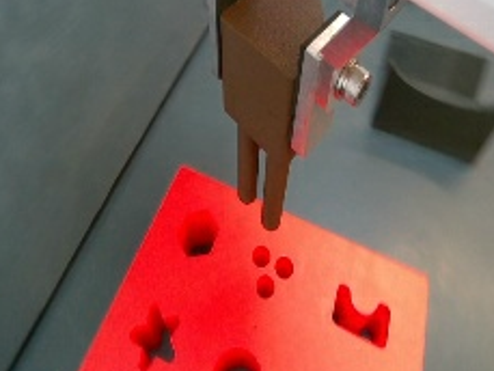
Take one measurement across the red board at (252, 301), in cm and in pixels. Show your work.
Actual size ≈ 24.5 cm
Opposite edges: (115, 301), (426, 301)
Size in pixels = 426 − 115 = 311 px
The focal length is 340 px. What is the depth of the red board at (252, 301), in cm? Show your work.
Distance = focal length × actual size / size in pixels = 340 × 24.5 / 311 = 26.8 cm
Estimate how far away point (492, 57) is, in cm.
46.6
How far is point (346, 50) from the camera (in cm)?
10.4
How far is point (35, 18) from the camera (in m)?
0.329
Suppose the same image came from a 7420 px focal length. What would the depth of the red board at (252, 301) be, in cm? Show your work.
Distance = focal length × actual size / size in pixels = 7420 × 24.5 / 311 = 584.5 cm
